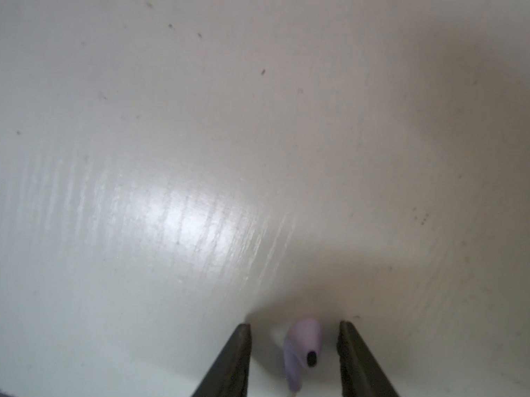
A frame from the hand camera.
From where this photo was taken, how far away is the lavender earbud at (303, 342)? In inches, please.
I'd say 3.6 in.

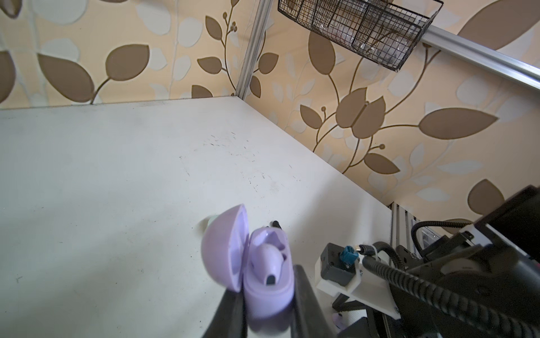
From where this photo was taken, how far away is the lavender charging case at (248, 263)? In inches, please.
I'd say 3.0 in.

